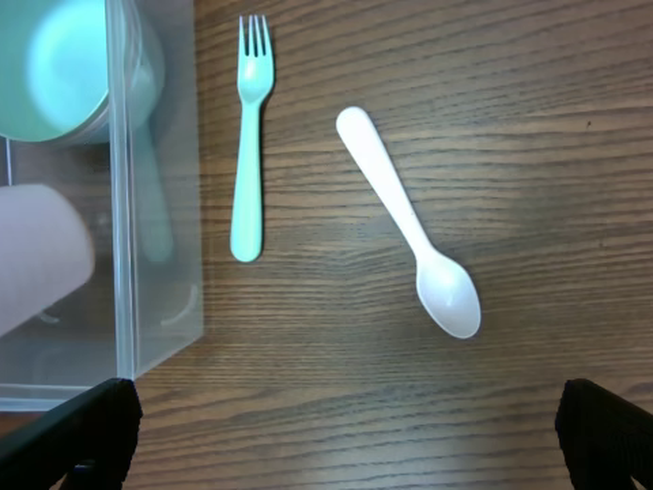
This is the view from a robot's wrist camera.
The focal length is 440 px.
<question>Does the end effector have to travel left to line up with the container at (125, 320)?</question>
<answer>yep</answer>
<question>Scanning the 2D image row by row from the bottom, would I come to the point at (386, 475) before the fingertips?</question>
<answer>yep</answer>
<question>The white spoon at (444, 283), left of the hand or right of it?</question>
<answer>right</answer>
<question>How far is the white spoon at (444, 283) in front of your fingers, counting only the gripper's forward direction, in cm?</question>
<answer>16.2 centimetres</answer>
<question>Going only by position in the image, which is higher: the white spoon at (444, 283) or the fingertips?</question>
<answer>the white spoon at (444, 283)</answer>
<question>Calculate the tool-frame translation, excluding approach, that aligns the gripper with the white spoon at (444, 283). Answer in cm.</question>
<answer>right by 6.1 centimetres; down by 6.2 centimetres</answer>
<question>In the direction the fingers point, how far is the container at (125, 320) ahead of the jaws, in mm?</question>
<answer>107 millimetres</answer>
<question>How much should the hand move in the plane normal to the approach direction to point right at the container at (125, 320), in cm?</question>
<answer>left by 10.6 centimetres; down by 5.3 centimetres</answer>
